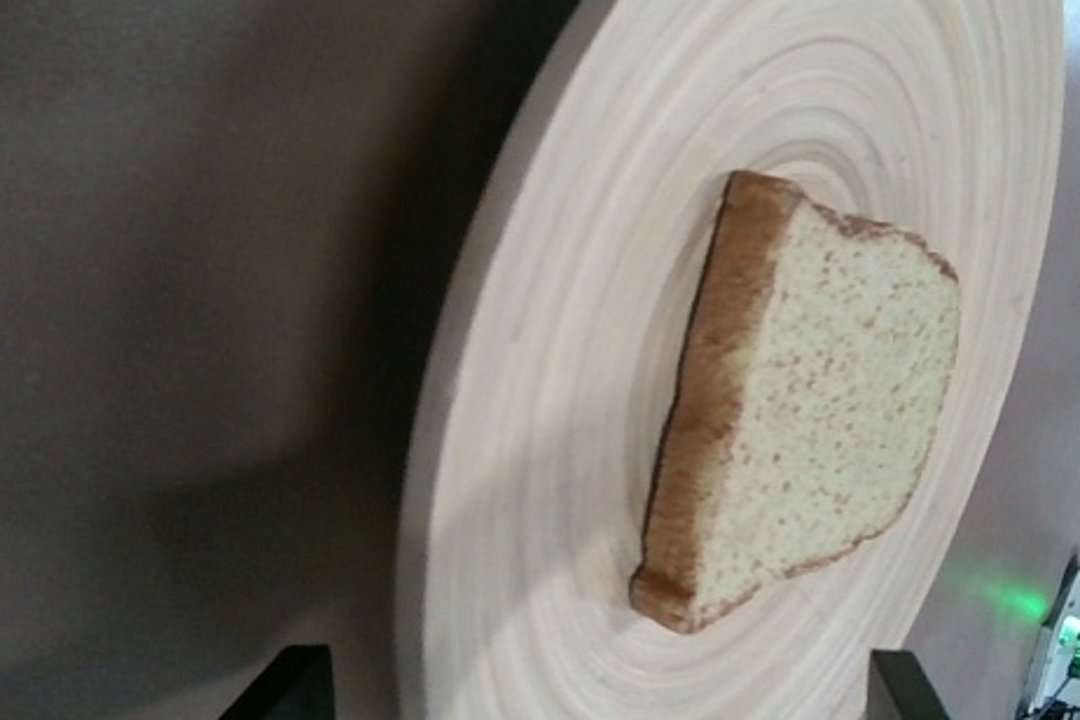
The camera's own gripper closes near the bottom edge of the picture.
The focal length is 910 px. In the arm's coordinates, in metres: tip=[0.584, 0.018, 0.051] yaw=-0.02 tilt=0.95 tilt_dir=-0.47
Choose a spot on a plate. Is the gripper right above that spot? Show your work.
Plate: at (828, 12)
Going straight down, the gripper lands at: (507, 646)
Gap right in the picture ≈ 0.121 m
Gap up in the picture ≈ 0.107 m
Picture right, in the arm's axes = (cos(yaw), sin(yaw)) = (cos(-0.02), sin(-0.02)) = (1.000, -0.020)
Picture up, in the arm's axes = (-sin(yaw), cos(yaw)) = (0.020, 1.000)
Move = gap right * picture right + gap up * picture up = 0.121 * (1.000, -0.020) + 0.107 * (0.020, 1.000) = (0.123, 0.105) m
Target = tip + move = (0.584, 0.018) + (0.123, 0.105) = (0.707, 0.123) m
Length of the move = sqrt(0.123^2 + 0.105^2) = 0.162 m
Lined up (within 0.02 m)? 0.162 >= 0.02, so no
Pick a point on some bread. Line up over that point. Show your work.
Bread: at (819, 351)
Going straight down, the gripper lands at: (507, 646)
Gap right in the picture ≈ 0.118 m
Gap up in the picture ≈ 0.020 m
Picture right, in the arm's axes = (cos(yaw), sin(yaw)) = (cos(-0.02), sin(-0.02)) = (1.000, -0.020)
Picture up, in the arm's axes = (-sin(yaw), cos(yaw)) = (0.020, 1.000)
Move = gap right * picture right + gap up * picture up = 0.118 * (1.000, -0.020) + 0.020 * (0.020, 1.000) = (0.118, 0.018) m
Target = tip + move = (0.584, 0.018) + (0.118, 0.018) = (0.702, 0.036) m
Length of the move = sqrt(0.118^2 + 0.018^2) = 0.119 m
Lined up already (within 0.02 m)? 0.119 >= 0.02, so no
